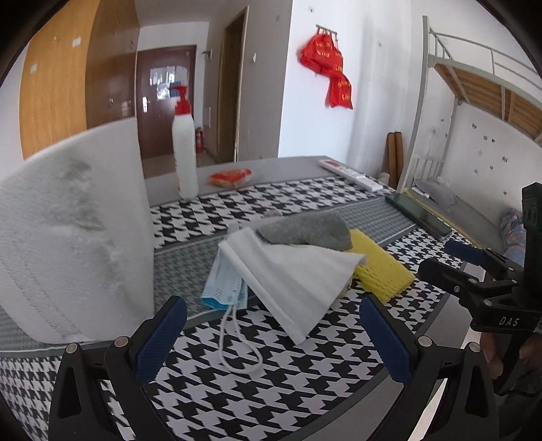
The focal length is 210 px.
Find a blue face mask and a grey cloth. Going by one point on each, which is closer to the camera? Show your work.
Blue face mask: at (224, 288), depth ≈ 18.3 cm
Grey cloth: at (305, 231), depth ≈ 20.9 cm
Compare the depths: 18.3 < 20.9
Closer to the camera: blue face mask
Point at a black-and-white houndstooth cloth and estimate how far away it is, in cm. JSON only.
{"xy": [305, 380], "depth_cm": 13.3}
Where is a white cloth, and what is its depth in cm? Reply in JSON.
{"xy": [298, 278], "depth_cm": 16.5}
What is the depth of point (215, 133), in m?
2.620
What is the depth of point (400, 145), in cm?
189.6
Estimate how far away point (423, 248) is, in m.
0.282
